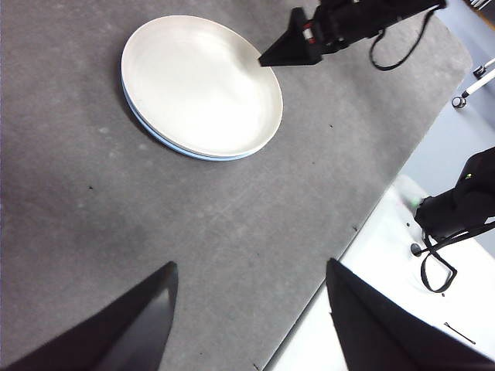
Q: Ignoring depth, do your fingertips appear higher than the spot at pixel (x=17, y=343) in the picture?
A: Yes.
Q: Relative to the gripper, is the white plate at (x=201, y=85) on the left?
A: Yes
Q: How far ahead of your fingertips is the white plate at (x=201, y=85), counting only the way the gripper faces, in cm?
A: Something like 37.1 centimeters.
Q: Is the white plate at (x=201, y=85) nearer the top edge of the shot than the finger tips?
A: Yes.
